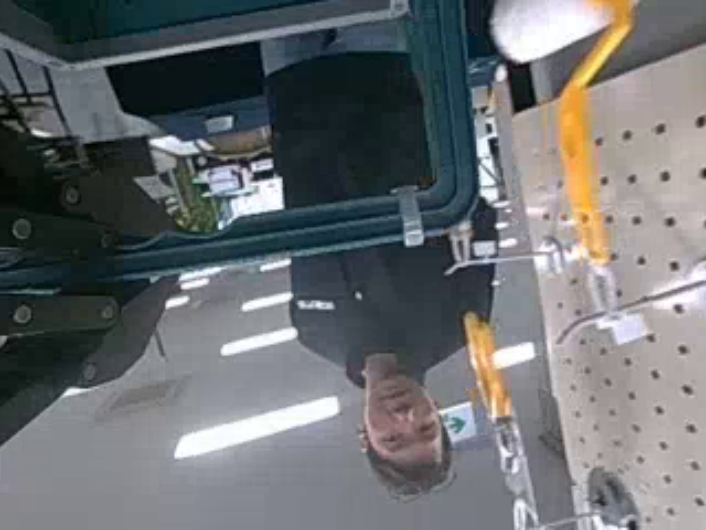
point column 369, row 89 camera distance	0.9 m
depth to point column 131, row 482	3.4 m
nearer of point column 170, row 73 and point column 252, row 341	Point column 170, row 73
